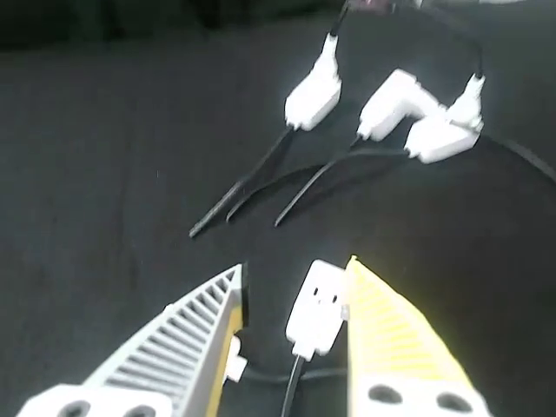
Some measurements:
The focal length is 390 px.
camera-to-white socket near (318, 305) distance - 221 mm
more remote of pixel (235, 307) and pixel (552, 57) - Pixel (552, 57)
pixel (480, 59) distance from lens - 329 mm
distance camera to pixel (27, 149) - 299 mm
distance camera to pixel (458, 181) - 275 mm
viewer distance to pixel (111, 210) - 272 mm
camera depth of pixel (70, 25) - 363 mm
